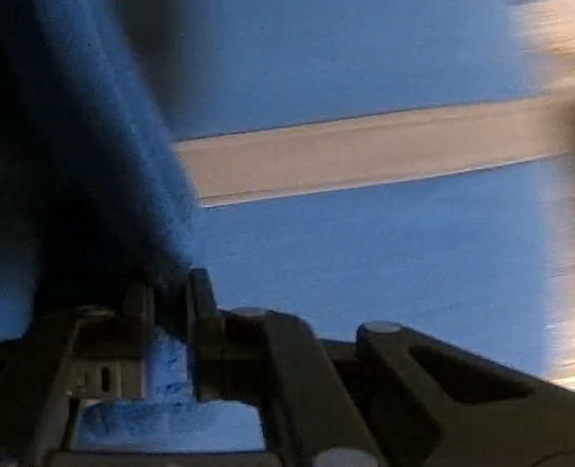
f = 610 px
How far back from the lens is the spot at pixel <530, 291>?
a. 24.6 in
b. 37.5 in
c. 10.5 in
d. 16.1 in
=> d
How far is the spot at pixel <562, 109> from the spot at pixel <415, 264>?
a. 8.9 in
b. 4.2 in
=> a
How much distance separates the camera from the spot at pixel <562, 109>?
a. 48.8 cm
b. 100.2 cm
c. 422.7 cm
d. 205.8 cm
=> a
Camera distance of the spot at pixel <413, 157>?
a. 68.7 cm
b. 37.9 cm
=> b
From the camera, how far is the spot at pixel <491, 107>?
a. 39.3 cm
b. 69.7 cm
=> a
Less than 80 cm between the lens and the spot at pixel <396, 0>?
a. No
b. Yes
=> b
